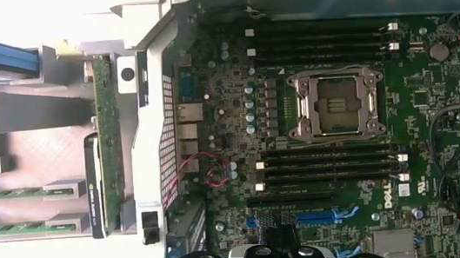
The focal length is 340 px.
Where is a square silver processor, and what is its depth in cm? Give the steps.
Pixel: (336, 99)
Endpoints: (298, 106), (377, 102)
Apparent size = √((377 - 298)² + (106 - 102)²) = 79 px
True size ≈ 8.3 cm
Distance = focal length · true size / apparent size = 340 · 8.3 / 79 = 35.7 cm
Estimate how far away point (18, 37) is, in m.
0.374
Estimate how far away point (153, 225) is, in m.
0.208
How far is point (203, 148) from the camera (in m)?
0.354
